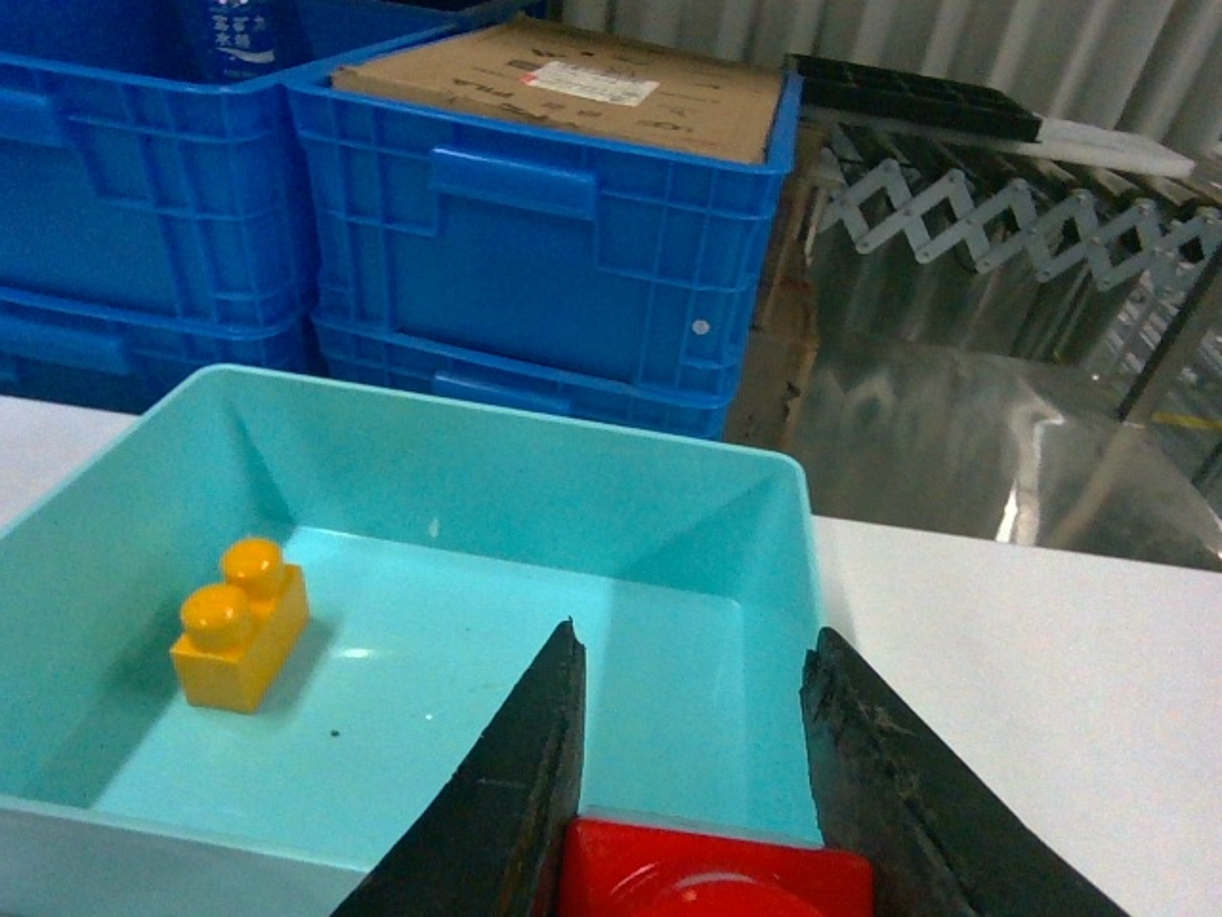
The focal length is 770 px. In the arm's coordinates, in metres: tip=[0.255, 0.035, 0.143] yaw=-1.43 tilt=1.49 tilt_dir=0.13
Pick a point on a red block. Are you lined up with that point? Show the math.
Red block: pixel (716, 883)
Spot straight below the gripper: (647, 826)
Error right in the picture ≈ -0.001 m
Error up in the picture ≈ -0.036 m
Picture right, in the arm's axes = (cos(yaw), sin(yaw)) = (cos(-1.43), sin(-1.43)) = (0.140, -0.990)
Picture up, in the arm's axes = (-sin(yaw), cos(yaw)) = (0.990, 0.140)
Move = error right · picture right + error up · picture up = -0.001 · (0.140, -0.990) + (-0.036) · (0.990, 0.140) = (-0.036, -0.004) m
Target = tip + move = (0.255, 0.035) + (-0.036, -0.004) = (0.219, 0.031) m
Distance to move = √((-0.036)² + (-0.004)²) = 0.036 m
Lined up (within 0.02 m)? 0.036 ≥ 0.02, so no
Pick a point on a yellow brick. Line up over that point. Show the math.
Yellow brick: pixel (237, 621)
Spot straight below the gripper: (647, 826)
Error right in the picture ≈ -0.154 m
Error up in the picture ≈ 0.153 m
Picture right, in the arm's axes = (cos(yaw), sin(yaw)) = (cos(-1.43), sin(-1.43)) = (0.140, -0.990)
Picture up, in the arm's axes = (-sin(yaw), cos(yaw)) = (0.990, 0.140)
Move = error right · picture right + error up · picture up = -0.154 · (0.140, -0.990) + 0.153 · (0.990, 0.140) = (0.130, 0.174) m
Target = tip + move = (0.255, 0.035) + (0.130, 0.174) = (0.385, 0.209) m
Distance to move = √(0.130² + 0.174²) = 0.217 m
Already lined up (within 0.02 m)? 0.217 ≥ 0.02, so no
